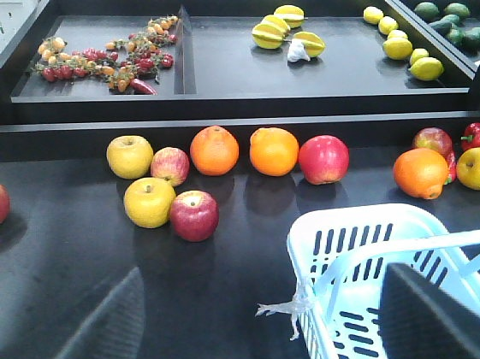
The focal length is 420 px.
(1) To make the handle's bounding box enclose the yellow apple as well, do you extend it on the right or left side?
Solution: left
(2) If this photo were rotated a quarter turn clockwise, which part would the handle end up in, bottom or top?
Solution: bottom
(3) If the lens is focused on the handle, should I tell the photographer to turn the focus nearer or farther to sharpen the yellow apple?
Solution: farther
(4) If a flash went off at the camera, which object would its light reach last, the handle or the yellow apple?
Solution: the yellow apple
